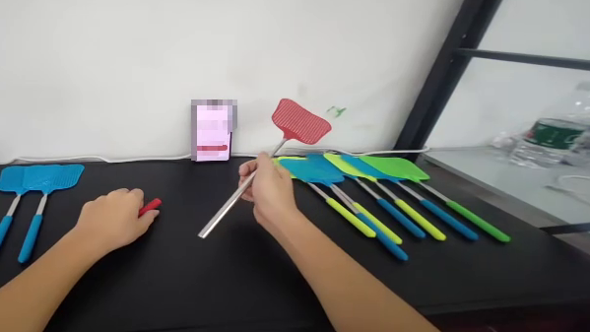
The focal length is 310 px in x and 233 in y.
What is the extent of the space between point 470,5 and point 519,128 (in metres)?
0.464

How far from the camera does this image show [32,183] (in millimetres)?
435

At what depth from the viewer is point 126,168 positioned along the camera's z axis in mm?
552

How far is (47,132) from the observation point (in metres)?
0.462

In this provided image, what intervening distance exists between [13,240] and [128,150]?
277 millimetres

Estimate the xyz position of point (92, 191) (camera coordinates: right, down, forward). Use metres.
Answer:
(-0.331, 0.069, 0.475)

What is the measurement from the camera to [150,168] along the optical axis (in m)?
0.578

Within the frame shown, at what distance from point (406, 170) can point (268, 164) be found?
1.297 ft

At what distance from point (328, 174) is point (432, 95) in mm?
308

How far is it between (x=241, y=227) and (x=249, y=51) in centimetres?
39.0

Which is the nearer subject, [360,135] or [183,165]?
[183,165]

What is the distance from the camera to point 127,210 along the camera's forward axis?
0.364m

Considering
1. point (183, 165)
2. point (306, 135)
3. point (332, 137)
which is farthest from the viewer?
point (332, 137)

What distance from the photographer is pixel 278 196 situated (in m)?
0.401

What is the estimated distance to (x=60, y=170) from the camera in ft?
1.610

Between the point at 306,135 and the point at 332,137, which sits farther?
the point at 332,137

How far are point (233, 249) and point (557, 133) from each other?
71.6 centimetres

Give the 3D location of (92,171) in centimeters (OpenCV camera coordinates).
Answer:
(-36.6, 2.5, 52.0)

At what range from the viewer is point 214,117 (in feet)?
1.998

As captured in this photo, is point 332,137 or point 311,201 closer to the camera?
point 311,201

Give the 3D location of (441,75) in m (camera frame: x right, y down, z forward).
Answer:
(0.269, -0.237, 0.728)

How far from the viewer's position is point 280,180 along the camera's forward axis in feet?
1.379

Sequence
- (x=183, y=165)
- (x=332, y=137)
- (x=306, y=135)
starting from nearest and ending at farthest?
1. (x=306, y=135)
2. (x=183, y=165)
3. (x=332, y=137)
